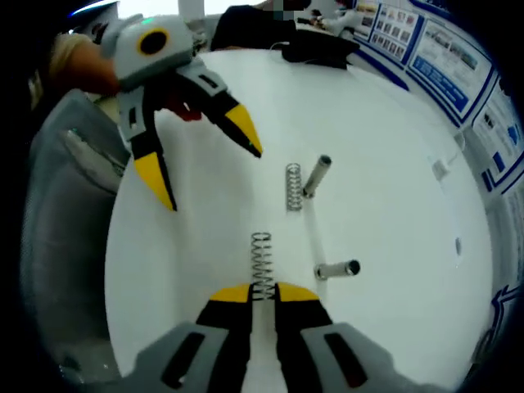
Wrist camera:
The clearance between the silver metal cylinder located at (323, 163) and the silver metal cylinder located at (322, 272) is 7 cm.
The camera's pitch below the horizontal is 63 deg.
